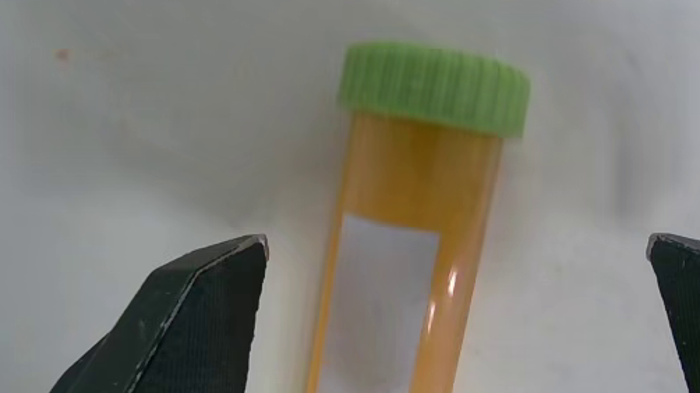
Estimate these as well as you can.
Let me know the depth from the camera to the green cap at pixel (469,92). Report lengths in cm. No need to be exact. ~10 centimetres
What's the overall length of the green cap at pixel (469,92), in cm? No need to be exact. ~4 centimetres
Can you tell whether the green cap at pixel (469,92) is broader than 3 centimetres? no
